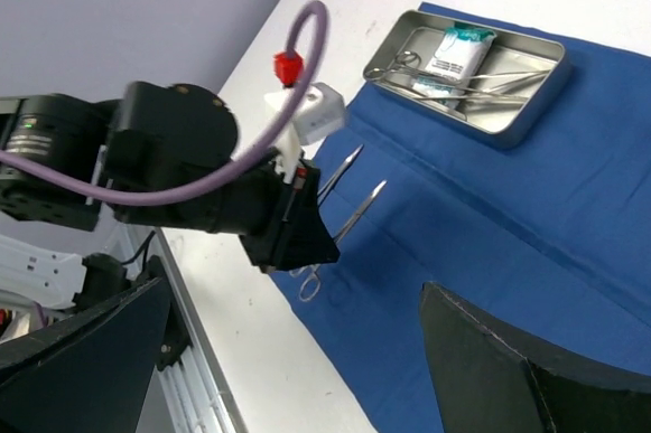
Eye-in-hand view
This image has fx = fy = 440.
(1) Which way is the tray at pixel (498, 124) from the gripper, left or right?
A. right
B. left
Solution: A
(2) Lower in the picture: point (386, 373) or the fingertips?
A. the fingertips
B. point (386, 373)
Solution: B
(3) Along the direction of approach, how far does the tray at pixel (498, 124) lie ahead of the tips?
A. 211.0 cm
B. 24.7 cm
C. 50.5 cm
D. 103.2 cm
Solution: B
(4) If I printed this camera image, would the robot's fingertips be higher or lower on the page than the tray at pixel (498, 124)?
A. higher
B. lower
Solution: B
